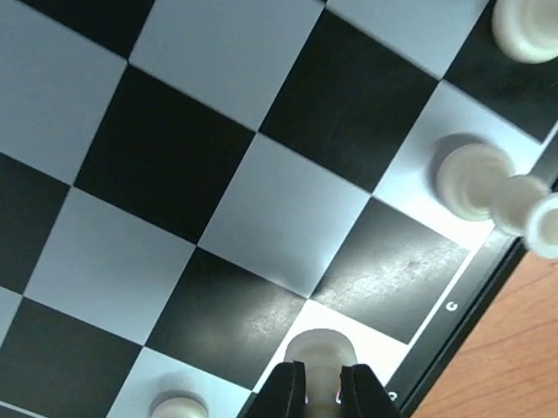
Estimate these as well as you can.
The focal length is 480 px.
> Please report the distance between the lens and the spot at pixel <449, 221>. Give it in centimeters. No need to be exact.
approx. 12 centimeters
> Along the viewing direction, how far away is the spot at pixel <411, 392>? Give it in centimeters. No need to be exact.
approx. 13 centimeters
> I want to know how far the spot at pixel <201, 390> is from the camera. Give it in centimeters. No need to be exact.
approx. 13 centimeters
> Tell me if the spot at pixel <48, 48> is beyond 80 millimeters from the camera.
yes
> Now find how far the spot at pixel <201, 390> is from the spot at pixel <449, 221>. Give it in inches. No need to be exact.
approx. 3 inches
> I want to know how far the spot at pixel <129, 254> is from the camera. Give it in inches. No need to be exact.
approx. 5 inches
